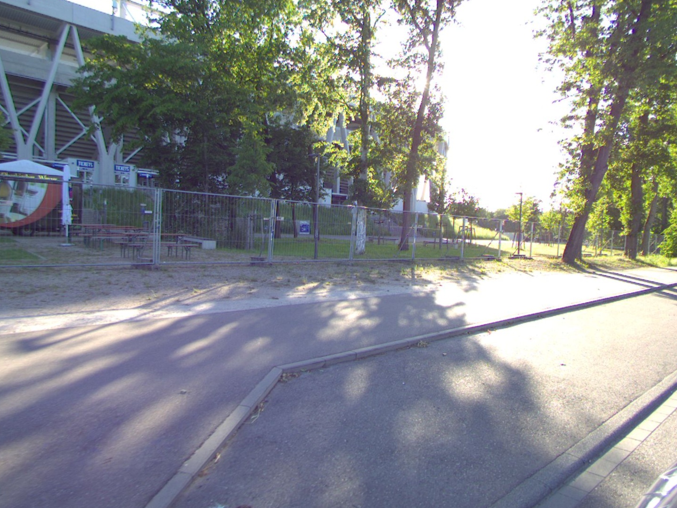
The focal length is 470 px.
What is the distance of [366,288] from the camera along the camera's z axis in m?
10.3

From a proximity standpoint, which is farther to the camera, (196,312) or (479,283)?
(479,283)

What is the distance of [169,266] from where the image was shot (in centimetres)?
1219

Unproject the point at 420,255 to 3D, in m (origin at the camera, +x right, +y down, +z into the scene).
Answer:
(3.78, 0.07, 22.42)

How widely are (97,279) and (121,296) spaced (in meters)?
1.83

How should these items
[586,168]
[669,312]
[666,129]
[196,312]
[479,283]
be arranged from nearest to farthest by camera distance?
[196,312] → [669,312] → [479,283] → [586,168] → [666,129]

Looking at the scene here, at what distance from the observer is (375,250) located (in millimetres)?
23914

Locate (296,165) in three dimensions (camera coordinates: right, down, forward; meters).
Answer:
(-2.78, -5.63, 30.49)

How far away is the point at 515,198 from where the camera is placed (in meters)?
43.3

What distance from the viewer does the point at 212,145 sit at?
26.2 m

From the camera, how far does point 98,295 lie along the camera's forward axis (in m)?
7.39

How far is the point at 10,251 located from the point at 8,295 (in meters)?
7.74

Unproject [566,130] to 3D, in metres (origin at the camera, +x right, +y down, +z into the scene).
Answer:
(11.52, -6.06, 24.76)

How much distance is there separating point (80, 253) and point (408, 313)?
1145cm

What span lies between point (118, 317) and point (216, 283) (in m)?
3.23

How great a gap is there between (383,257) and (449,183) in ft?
45.6

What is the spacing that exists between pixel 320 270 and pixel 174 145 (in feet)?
50.4

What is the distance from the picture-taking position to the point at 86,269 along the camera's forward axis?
10.4 metres

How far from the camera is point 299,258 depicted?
55.4 feet

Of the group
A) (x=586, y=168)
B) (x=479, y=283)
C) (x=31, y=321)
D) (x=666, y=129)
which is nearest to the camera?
(x=31, y=321)

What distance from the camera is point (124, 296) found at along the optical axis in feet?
24.9

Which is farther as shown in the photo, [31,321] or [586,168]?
[586,168]

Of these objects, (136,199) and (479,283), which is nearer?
(479,283)
